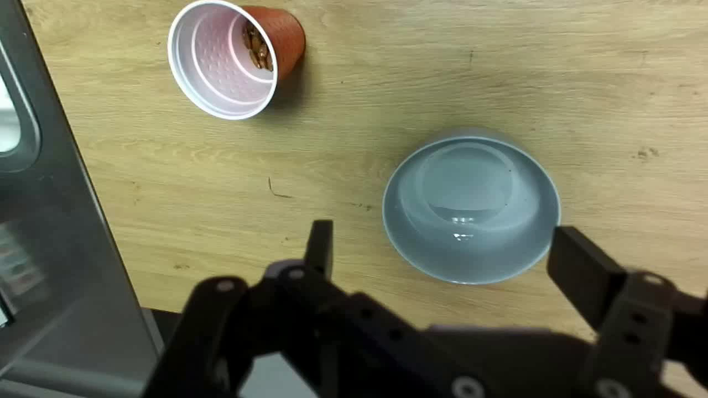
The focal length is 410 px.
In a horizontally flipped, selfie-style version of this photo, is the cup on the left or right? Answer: Right
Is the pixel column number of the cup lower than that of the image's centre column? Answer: Yes
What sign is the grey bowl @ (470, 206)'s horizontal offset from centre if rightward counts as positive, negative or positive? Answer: Positive
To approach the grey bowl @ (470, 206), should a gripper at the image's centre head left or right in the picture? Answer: Right
